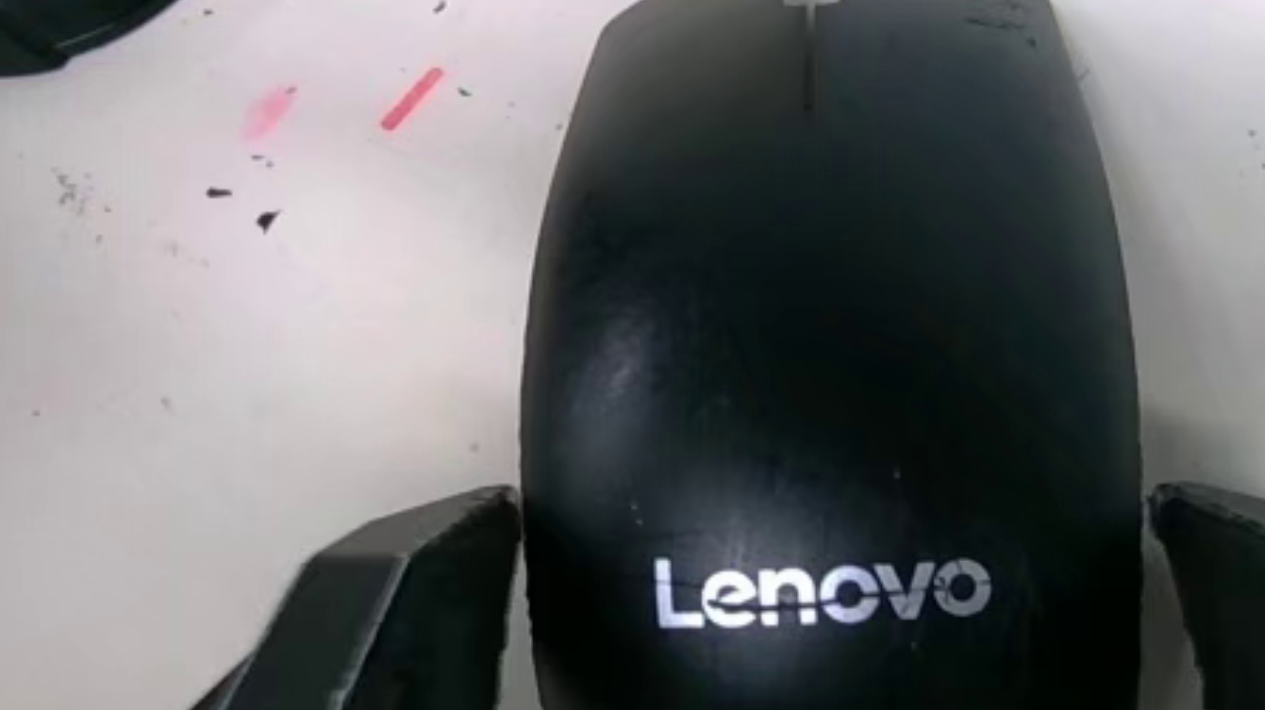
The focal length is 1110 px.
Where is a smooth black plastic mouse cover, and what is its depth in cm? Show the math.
Position in the image: (833, 391)
Edge pixels: (524, 454), (1136, 454)
Apparent span = 1136 - 524 = 612 px
Actual span: about 5.4 cm
Distance from the camera = focal length * actual span / apparent span = 1110 * 5.4 / 612 = 9.8 cm
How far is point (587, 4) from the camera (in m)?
0.147
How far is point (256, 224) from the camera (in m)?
0.138
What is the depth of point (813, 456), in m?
0.088
